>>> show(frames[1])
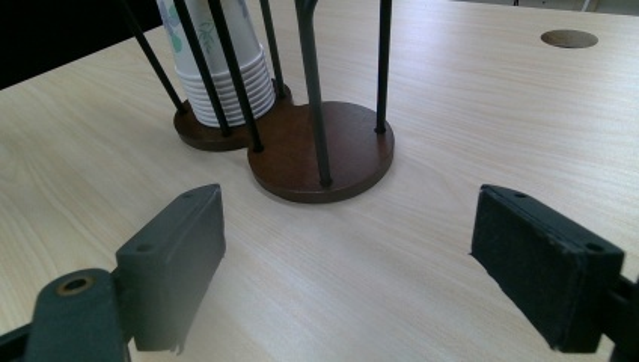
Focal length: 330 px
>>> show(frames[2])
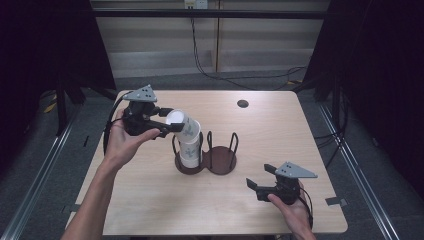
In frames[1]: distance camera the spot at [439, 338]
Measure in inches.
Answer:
5.7 inches
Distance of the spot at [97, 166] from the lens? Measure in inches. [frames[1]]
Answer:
10.7 inches
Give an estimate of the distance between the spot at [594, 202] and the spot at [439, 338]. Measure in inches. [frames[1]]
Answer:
5.0 inches
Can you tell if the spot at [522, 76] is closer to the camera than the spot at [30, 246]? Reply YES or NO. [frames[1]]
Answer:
NO
